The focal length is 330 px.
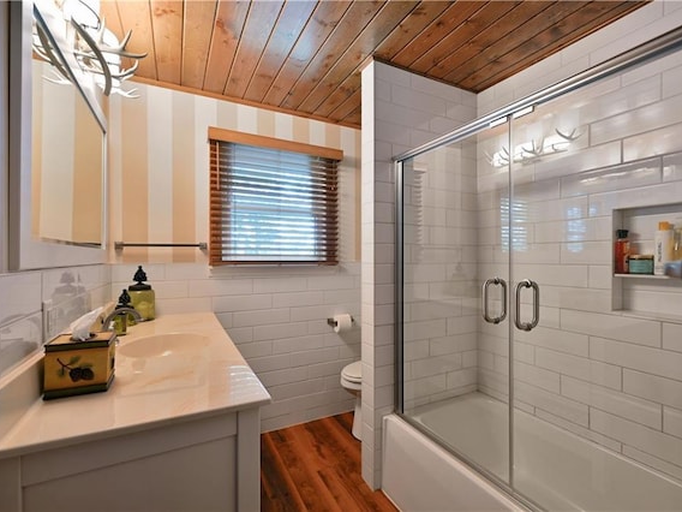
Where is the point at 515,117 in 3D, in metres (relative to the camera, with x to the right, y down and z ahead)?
(0.77, -0.61, 1.42)

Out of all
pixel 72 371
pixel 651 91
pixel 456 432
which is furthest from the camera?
pixel 456 432

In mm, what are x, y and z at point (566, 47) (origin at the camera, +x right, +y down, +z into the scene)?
(1219, -1125, 1727)

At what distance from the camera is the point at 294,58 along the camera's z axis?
184cm

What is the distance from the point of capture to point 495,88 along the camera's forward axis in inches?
83.2

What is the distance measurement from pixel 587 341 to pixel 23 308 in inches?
87.3

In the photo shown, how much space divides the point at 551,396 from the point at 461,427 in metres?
0.53

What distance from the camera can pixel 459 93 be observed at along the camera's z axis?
7.03 feet

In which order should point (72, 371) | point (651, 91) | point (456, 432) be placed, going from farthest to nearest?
point (456, 432), point (651, 91), point (72, 371)

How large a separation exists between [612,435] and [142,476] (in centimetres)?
193

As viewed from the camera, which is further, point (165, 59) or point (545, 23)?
point (165, 59)

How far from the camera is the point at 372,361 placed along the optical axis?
1.81 m

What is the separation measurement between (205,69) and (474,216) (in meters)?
1.84

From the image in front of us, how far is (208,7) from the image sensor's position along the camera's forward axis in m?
1.49

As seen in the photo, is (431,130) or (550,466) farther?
(431,130)

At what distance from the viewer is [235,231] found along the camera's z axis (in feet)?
7.34

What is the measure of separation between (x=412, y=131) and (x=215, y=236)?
1.39m

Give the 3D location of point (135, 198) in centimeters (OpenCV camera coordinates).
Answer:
(-121, -34, 202)

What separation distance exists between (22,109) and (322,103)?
70.3 inches

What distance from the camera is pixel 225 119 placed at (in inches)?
88.8

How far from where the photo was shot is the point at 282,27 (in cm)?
159

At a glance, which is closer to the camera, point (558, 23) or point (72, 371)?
point (72, 371)

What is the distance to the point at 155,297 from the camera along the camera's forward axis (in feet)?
6.60
